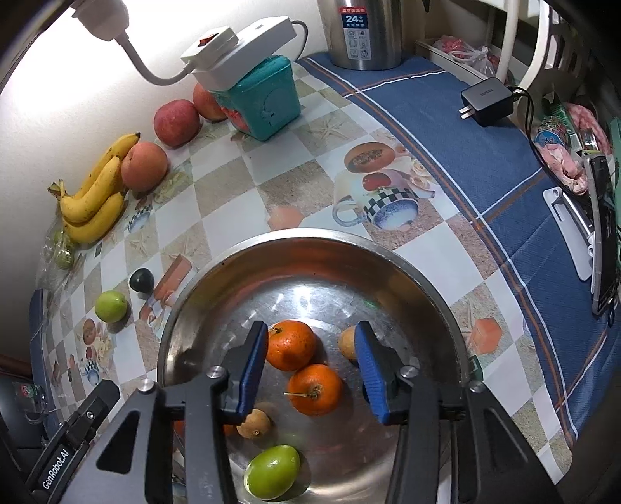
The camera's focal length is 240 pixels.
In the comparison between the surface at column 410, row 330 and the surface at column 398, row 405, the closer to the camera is the surface at column 398, row 405.
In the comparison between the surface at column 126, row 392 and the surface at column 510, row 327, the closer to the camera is the surface at column 510, row 327.
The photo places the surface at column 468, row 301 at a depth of 15.9 cm.
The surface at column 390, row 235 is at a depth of 18.9 cm.
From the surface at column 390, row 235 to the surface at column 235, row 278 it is 13.2 cm.
